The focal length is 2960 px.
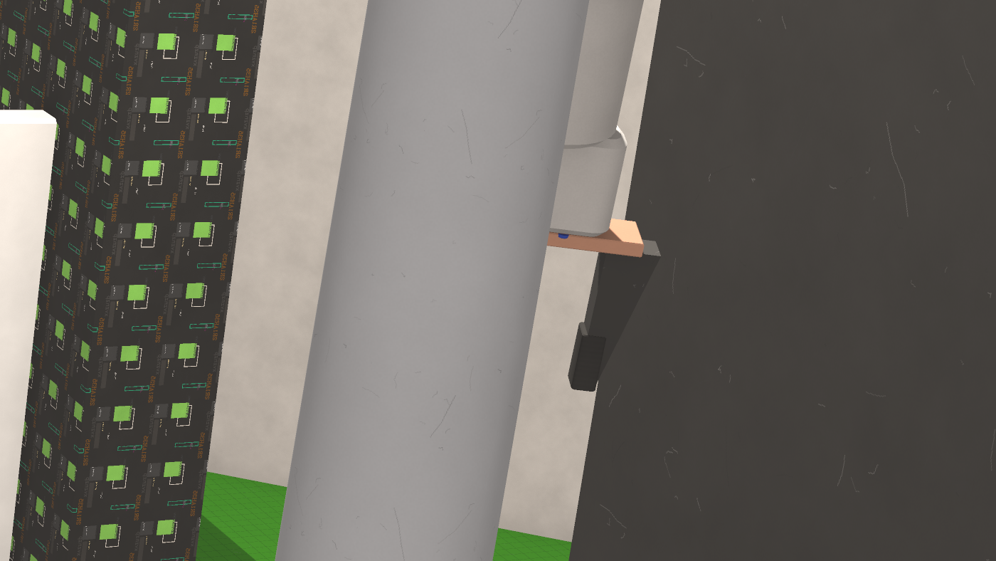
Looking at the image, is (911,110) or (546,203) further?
(911,110)

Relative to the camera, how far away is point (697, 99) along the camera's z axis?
1531mm

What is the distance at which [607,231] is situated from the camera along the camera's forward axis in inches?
47.23

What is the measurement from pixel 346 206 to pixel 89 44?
1.89 metres

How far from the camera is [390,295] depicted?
0.92 m

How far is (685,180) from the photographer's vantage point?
154.2cm

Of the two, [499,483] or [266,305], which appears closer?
[499,483]

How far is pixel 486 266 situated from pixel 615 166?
0.26 meters

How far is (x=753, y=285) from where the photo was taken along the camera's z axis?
1.50 metres

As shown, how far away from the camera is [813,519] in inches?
57.46

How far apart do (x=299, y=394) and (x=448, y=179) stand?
3378 mm

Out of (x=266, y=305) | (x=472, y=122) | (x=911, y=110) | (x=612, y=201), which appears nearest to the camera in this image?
(x=472, y=122)

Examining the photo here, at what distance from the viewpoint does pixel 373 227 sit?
3.033 feet

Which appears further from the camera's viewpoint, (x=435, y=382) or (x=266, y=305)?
(x=266, y=305)

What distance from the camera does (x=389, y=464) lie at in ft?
3.03

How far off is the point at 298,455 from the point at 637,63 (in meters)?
3.17

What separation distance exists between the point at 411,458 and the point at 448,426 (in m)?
0.01

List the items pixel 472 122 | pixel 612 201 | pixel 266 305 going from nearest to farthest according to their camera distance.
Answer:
pixel 472 122 → pixel 612 201 → pixel 266 305

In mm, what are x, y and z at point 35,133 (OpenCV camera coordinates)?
(-444, -141, 2848)

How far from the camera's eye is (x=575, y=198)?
1.18 meters

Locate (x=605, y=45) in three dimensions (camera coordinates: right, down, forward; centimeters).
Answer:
(4.1, -9.0, 113.8)

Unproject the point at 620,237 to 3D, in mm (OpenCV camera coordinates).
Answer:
(49, -17, 1196)

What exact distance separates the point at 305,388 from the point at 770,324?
0.57 m
